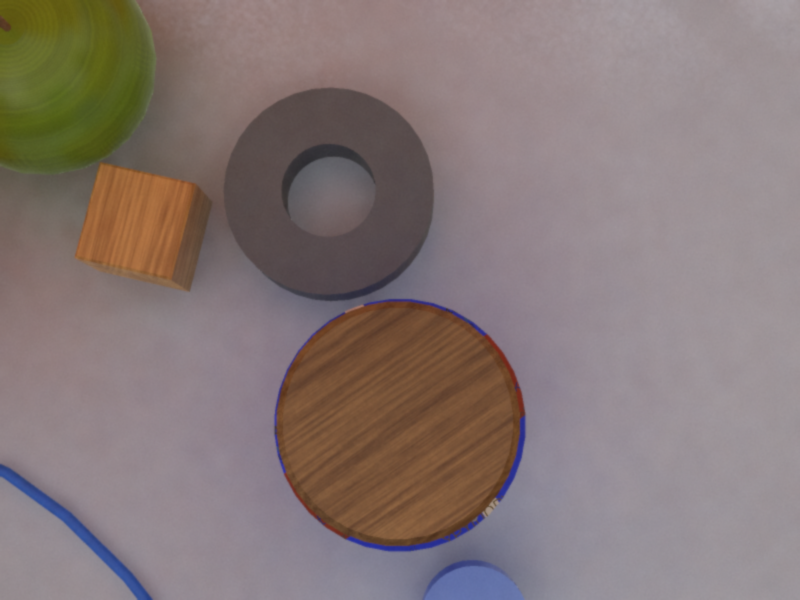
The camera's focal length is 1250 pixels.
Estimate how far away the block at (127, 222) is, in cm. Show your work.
Real size ≈ 4.2 cm
Endpoints: (86, 212), (202, 241)
Size in pixels = √((202 - 86)² + (241 - 212)²) = 120 px
Depth = focal length × real size / size in pixels = 1250 × 4.2 / 120 = 43.8 cm
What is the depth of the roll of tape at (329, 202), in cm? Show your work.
Real size ≈ 7.2 cm
Endpoints: (329, 88), (329, 300)
Size in pixels = 300 - 88 = 212 px
Depth = focal length × real size / size in pixels = 1250 × 7.2 / 212 = 42.5 cm
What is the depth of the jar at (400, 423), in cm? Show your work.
Real size ≈ 6.6 cm
Endpoints: (400, 299), (400, 550)
Size in pixels = 550 - 299 = 251 px
Depth = focal length × real size / size in pixels = 1250 × 6.6 / 251 = 32.9 cm
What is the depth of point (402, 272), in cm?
43.7
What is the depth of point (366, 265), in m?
0.419
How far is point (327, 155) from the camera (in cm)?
44.1
